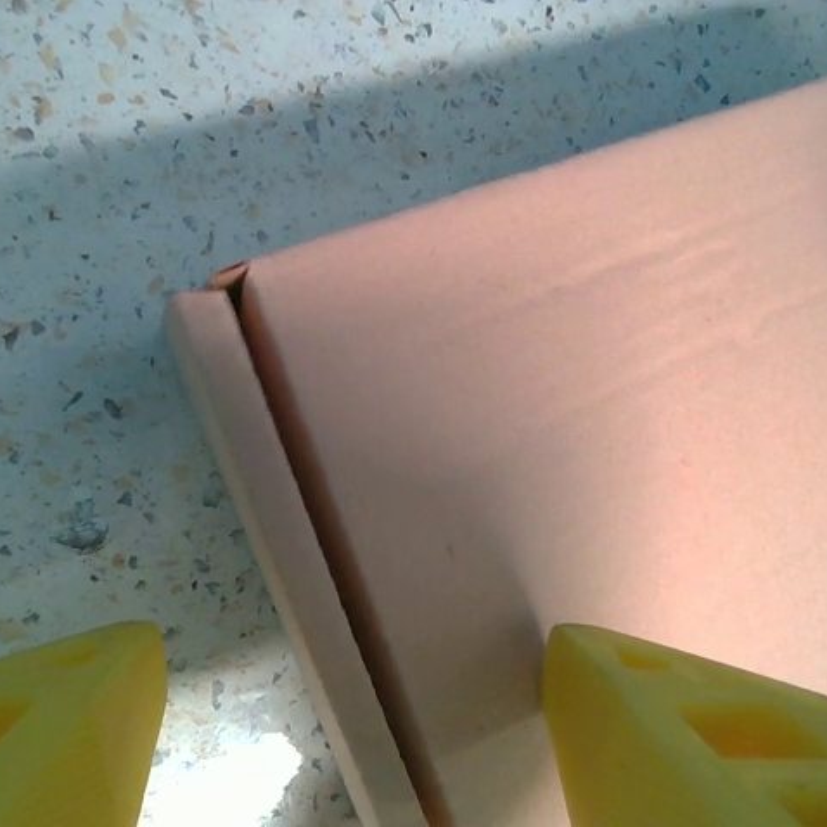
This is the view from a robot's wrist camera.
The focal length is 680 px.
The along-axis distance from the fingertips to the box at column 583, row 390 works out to 22 millimeters.
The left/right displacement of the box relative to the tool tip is 33 millimeters to the right.
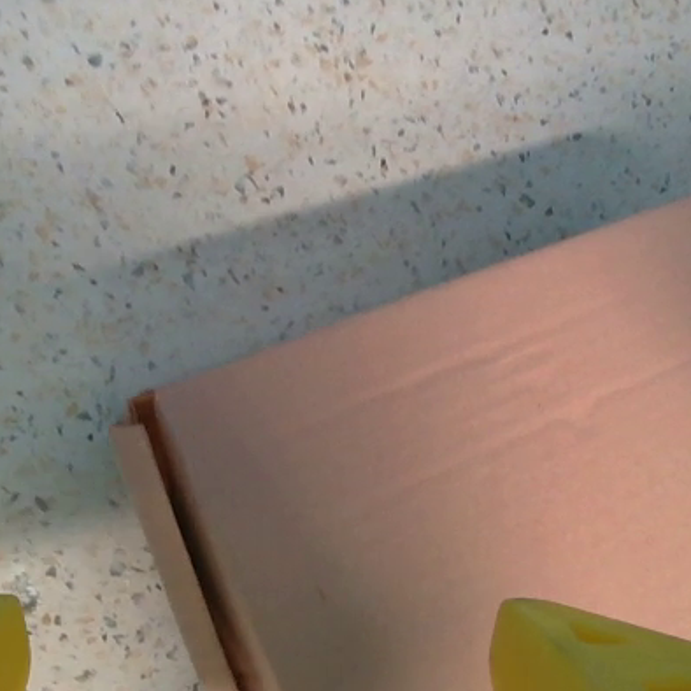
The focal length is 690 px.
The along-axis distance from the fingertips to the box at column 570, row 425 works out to 50 millimeters.
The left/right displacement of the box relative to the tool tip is 62 millimeters to the right.
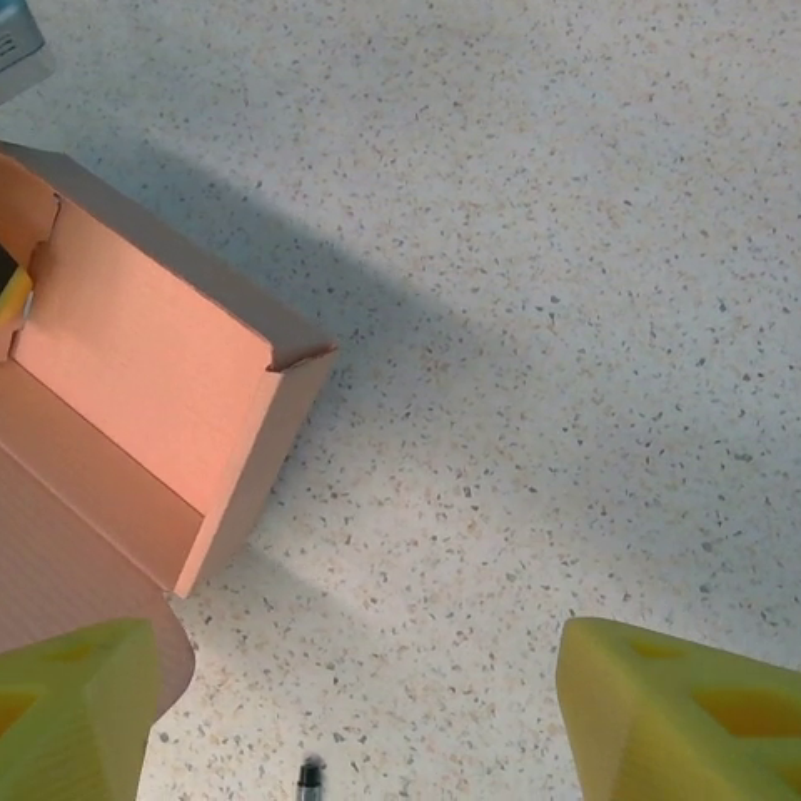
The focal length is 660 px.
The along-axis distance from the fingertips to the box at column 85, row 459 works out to 166 millimeters.
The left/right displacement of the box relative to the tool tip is 111 millimeters to the left.
